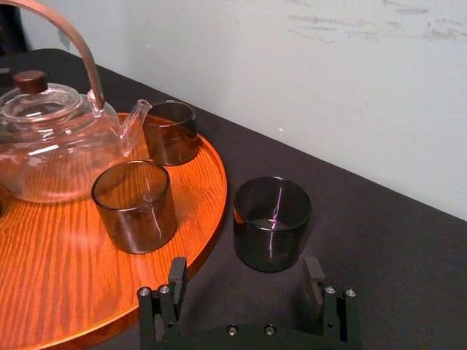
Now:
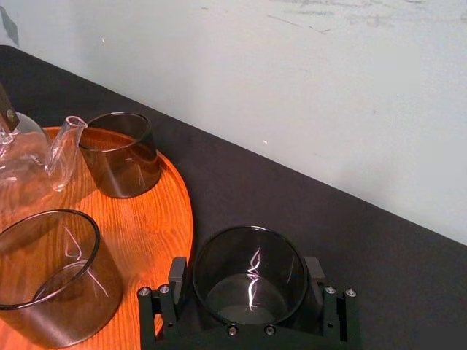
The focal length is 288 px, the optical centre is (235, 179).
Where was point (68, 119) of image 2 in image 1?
[140, 101]
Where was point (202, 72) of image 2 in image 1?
[232, 72]
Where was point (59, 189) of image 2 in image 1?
[126, 154]
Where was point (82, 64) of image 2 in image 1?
[127, 65]
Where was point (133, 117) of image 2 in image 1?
[181, 105]
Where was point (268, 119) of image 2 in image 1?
[284, 111]
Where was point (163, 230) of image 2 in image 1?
[202, 187]
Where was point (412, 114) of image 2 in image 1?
[394, 104]
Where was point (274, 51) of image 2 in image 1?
[291, 56]
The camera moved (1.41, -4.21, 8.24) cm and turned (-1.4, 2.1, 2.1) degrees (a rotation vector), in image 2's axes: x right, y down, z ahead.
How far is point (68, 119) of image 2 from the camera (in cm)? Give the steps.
Same point in image 1: (140, 101)
Lens distortion: small
Without the rotation = (140, 101) rotated by (1.4, -2.1, -2.1) degrees = (124, 96)
Shift in x = 124 - 68 = 56 px
Pixels from centre = 124 - 235 = -111 px
Depth = (focal length * move right - pixels from centre * move ahead) / shift = (288 * 1.41 - (-111) * 8.24) / 56 = (406.08 - (-914.64)) / 56 = 1320.72 / 56 = 23.6 cm
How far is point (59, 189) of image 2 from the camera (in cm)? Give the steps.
Same point in image 1: (126, 154)
Lens distortion: small
Without the rotation = (126, 154) rotated by (1.4, -2.1, -2.1) degrees = (112, 151)
Shift in x = 112 - 59 = 53 px
Pixels from centre = 112 - 235 = -123 px
Depth = (focal length * move right - pixels from centre * move ahead) / shift = (288 * 1.41 - (-123) * 8.24) / 53 = (406.08 - (-1013.52)) / 53 = 1419.6 / 53 = 26.8 cm
